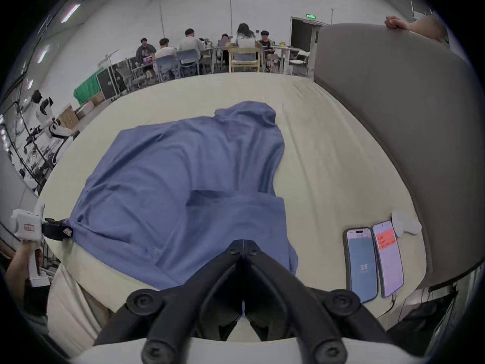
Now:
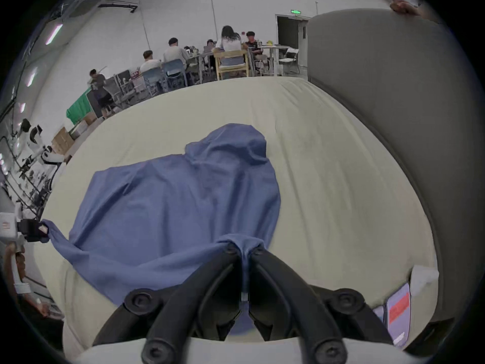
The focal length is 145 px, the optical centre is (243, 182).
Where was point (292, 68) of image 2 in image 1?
[301, 70]
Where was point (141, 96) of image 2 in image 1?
[150, 82]
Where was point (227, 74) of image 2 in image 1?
[239, 68]
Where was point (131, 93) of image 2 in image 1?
[142, 78]
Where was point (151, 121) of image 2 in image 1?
[176, 96]
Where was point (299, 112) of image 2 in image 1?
[302, 102]
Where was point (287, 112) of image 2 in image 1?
[292, 101]
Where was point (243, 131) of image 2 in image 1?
[259, 105]
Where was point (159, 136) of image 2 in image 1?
[187, 106]
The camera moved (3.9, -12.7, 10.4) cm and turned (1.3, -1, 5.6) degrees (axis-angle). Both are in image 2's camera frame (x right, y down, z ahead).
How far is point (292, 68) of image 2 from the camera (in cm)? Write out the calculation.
In image 1: (301, 70)
Lens distortion: too large to triangulate
Depth ≈ 319.3 cm
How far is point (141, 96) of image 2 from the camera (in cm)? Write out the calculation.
In image 1: (150, 82)
Lens distortion: too large to triangulate
Depth ≈ 344.9 cm
